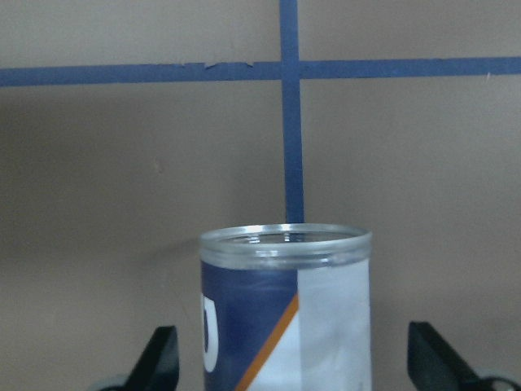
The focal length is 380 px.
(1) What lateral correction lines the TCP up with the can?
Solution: 0.2 cm left.
